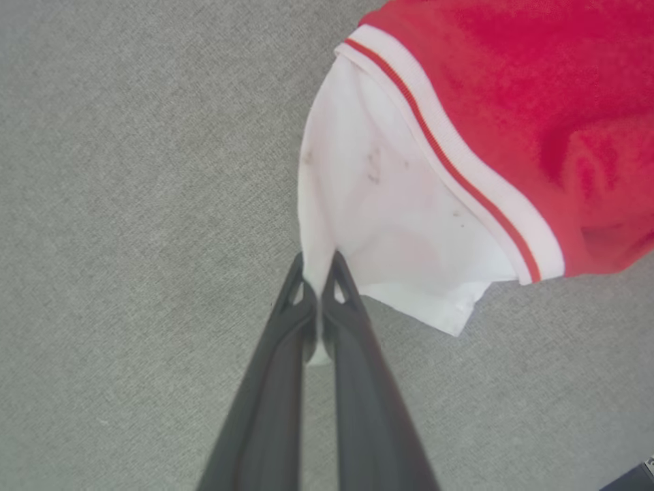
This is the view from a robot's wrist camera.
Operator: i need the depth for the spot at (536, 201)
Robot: 5.6 in.
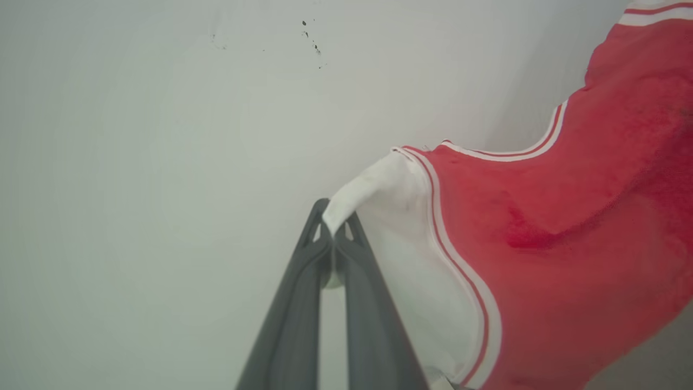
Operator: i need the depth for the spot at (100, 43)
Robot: 9.6 in.
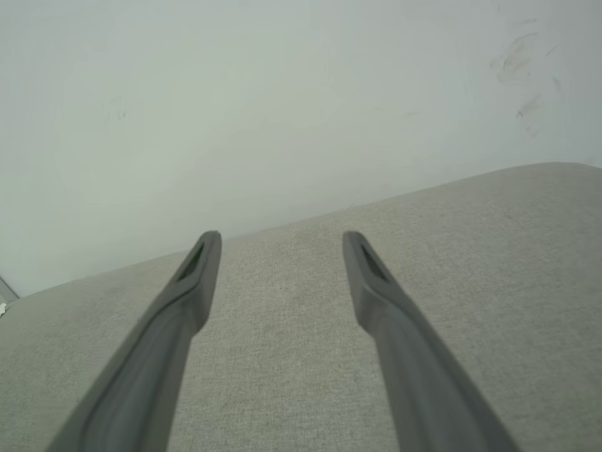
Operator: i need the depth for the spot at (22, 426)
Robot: 10.6 in.
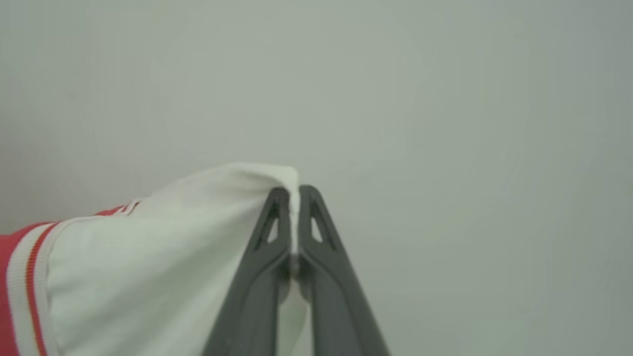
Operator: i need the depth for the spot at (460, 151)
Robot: 12.2 in.
